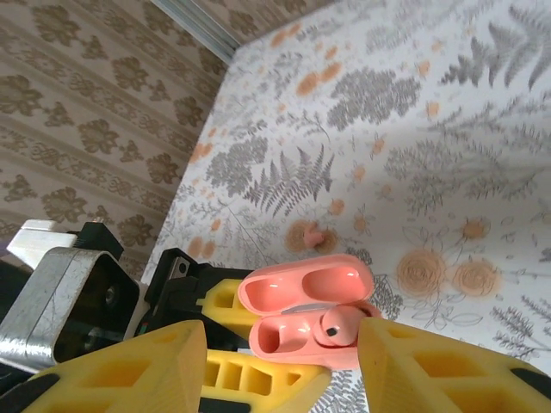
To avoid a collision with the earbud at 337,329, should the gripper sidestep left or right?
Left
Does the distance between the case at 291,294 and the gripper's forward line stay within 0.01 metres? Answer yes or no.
No
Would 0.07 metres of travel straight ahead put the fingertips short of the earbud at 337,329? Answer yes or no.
No
